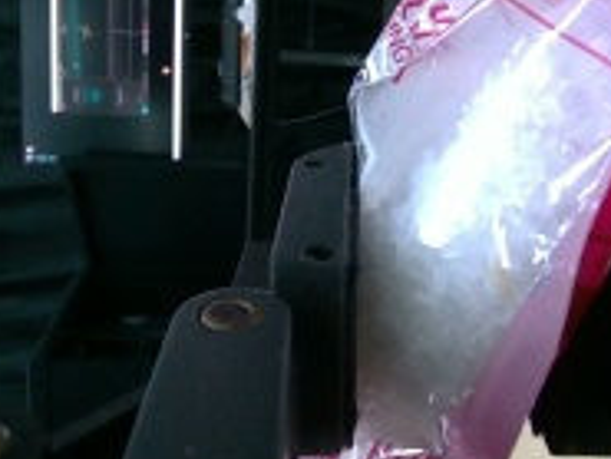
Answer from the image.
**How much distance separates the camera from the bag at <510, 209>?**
0.08 m

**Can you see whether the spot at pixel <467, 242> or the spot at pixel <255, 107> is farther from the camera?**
the spot at pixel <255, 107>

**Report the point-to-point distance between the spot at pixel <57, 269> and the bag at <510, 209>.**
2.36 m

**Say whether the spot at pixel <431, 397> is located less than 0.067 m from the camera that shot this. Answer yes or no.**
no

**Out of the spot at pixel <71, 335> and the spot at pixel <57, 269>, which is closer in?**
the spot at pixel <71, 335>

